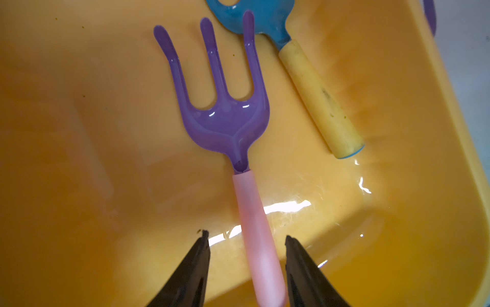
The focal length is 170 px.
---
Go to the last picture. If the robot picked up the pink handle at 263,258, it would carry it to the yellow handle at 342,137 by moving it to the right in the frame.
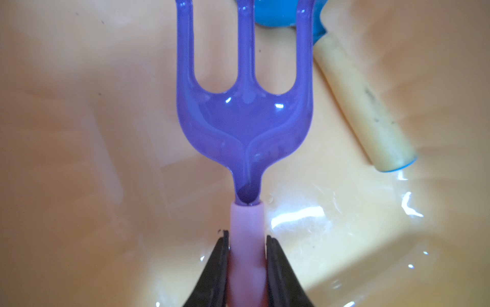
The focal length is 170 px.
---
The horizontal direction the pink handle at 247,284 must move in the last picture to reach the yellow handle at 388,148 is right.
